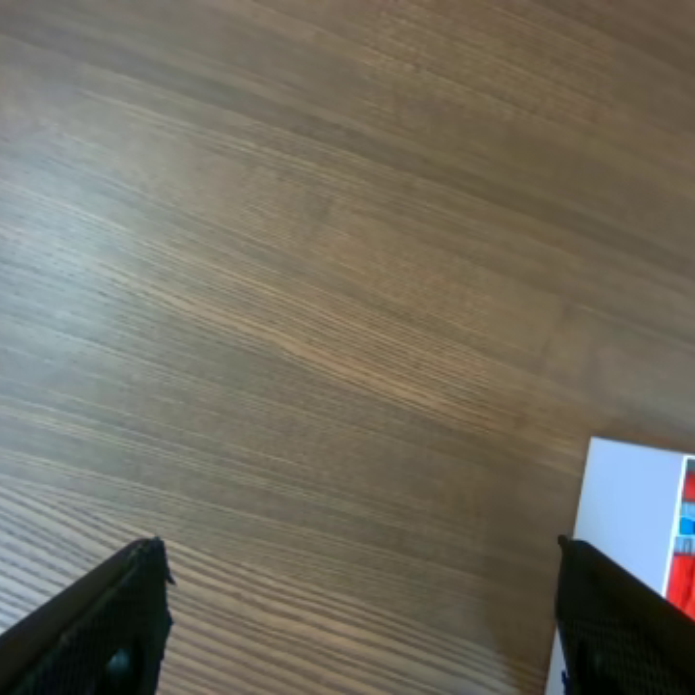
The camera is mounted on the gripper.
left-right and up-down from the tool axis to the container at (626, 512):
Right: 14.4 cm, down: 16.1 cm
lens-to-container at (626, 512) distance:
34.5 cm
